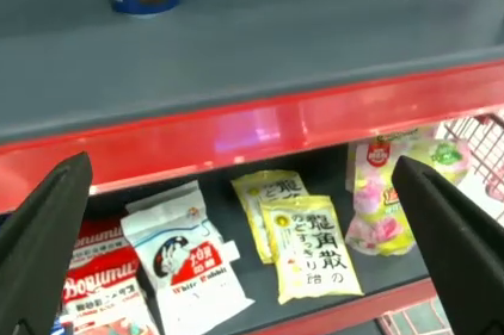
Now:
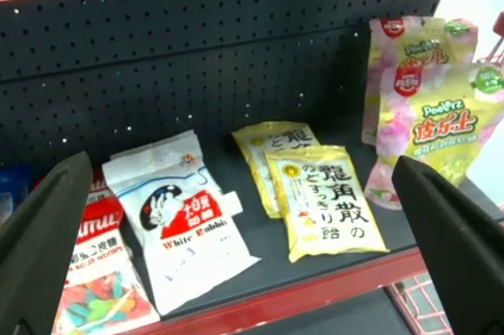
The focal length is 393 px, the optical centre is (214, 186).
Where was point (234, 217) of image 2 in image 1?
[232, 263]
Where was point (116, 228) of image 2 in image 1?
[133, 276]
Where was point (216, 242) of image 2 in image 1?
[217, 287]
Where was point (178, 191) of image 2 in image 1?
[185, 241]
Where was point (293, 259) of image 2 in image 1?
[281, 301]
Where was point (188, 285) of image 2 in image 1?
[193, 325]
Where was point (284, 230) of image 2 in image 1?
[275, 275]
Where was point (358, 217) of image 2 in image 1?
[338, 264]
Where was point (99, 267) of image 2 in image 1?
[120, 310]
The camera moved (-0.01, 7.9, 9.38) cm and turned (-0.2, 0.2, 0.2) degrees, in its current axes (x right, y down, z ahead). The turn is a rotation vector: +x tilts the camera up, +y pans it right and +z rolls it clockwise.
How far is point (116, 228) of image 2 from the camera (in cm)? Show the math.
Match in image 1: (133, 276)
Lens distortion: small
With the camera's turn undone = (133, 276) rotated by (0.2, -0.2, -0.2) degrees = (132, 275)
Shift in y = 275 - 228 = 47 px
Pixels from centre = 275 - 186 = 89 px
Depth = (focal length × move down - pixels from centre × move ahead) / shift = (393 × 7.9 - 89 × 9.38) / 47 = (3104.7 - 834.82) / 47 = 2269.88 / 47 = 48.3 cm
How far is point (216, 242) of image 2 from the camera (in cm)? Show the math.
Match in image 1: (217, 287)
Lens distortion: small
With the camera's turn undone = (217, 287) rotated by (0.2, -0.2, -0.2) degrees = (216, 286)
Shift in y = 286 - 242 = 44 px
Pixels from centre = 286 - 186 = 100 px
Depth = (focal length × move down - pixels from centre × move ahead) / shift = (393 × 7.9 - 100 × 9.38) / 44 = (3104.7 - 938) / 44 = 2166.7 / 44 = 49.2 cm
